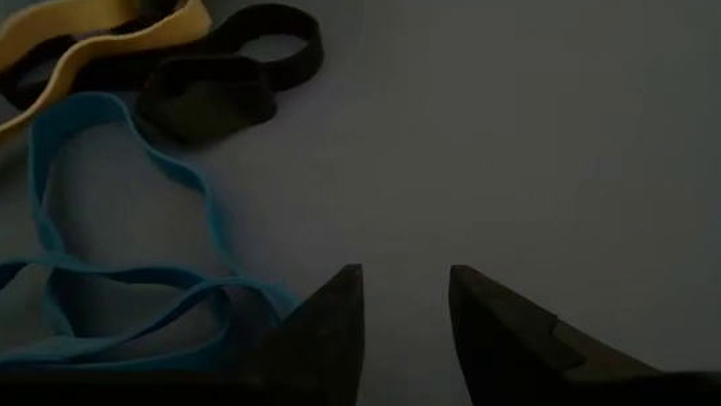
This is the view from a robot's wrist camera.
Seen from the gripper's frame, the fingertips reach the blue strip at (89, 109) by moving 0.127 m to the left, 0.031 m up and 0.086 m forward.
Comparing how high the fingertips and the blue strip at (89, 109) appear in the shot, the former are lower.
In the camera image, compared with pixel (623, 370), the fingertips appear higher.
